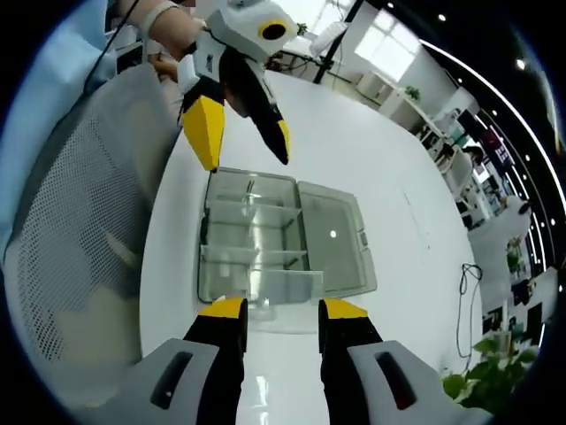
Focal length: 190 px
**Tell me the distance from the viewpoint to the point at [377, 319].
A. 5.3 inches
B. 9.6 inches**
B

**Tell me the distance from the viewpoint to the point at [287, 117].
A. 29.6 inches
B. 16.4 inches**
B

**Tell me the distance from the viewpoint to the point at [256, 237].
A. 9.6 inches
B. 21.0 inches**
A

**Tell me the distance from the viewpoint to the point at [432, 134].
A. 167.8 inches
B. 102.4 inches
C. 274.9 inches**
B

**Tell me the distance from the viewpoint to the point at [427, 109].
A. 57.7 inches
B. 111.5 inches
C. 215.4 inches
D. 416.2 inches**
B

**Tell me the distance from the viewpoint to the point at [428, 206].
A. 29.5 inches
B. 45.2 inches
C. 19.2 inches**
C

